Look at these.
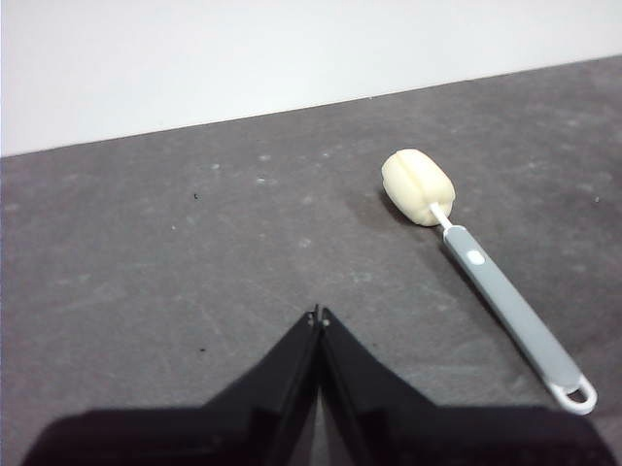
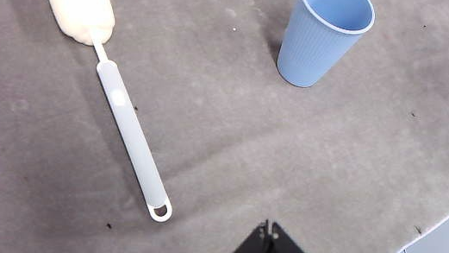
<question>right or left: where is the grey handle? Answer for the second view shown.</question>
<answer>Left.</answer>
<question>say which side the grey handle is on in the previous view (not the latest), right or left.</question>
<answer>Right.</answer>
